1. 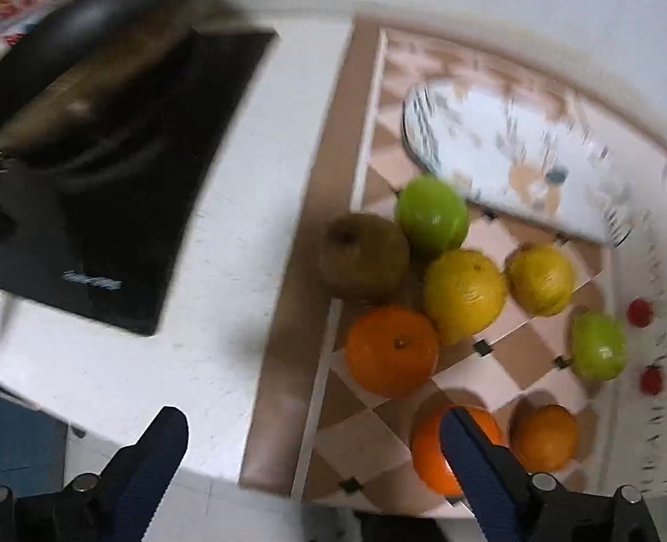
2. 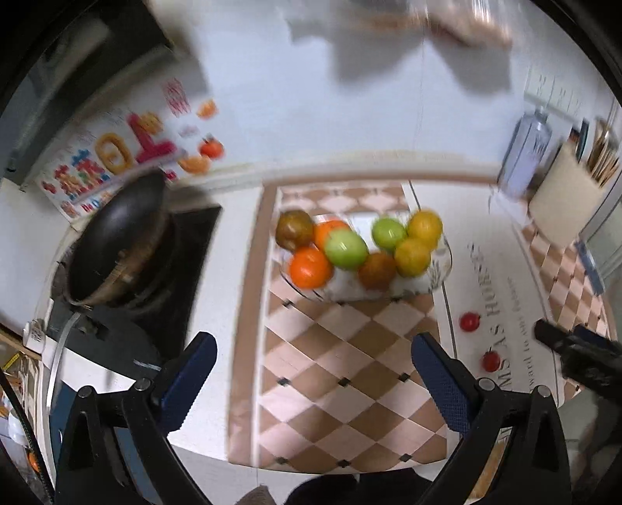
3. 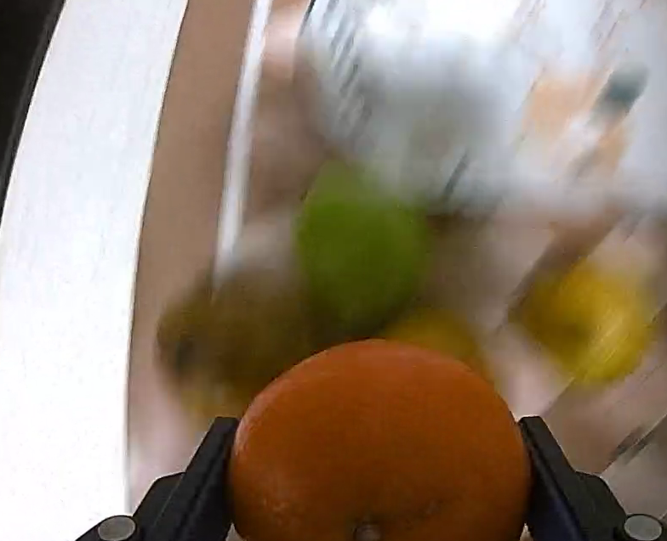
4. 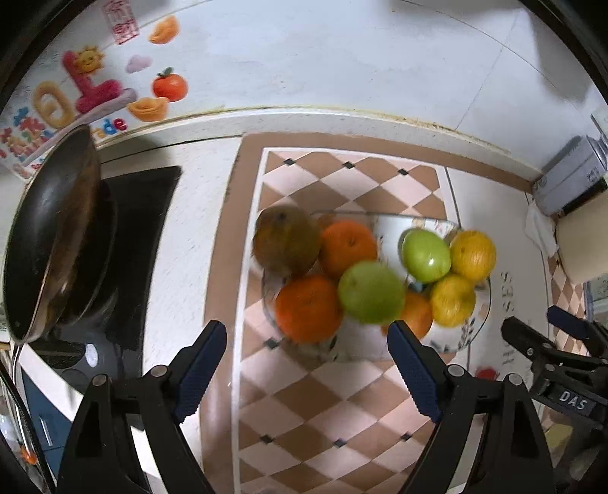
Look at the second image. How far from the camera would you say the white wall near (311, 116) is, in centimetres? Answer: 39.8
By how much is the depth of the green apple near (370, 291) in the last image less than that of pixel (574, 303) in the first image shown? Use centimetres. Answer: 7.6
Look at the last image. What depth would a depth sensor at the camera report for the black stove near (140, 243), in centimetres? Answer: 27.0
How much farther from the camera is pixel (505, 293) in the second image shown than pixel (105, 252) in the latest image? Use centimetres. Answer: 10.5
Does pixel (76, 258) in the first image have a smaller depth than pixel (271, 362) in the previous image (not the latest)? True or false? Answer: False.
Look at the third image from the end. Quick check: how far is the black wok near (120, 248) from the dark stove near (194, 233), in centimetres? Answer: 18.7
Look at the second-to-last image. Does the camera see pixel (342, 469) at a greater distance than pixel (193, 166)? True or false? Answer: False.
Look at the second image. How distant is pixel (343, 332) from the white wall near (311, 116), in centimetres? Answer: 39.1
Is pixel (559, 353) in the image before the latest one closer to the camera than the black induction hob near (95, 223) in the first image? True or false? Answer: True.
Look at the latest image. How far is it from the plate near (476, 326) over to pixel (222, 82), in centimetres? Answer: 45.3
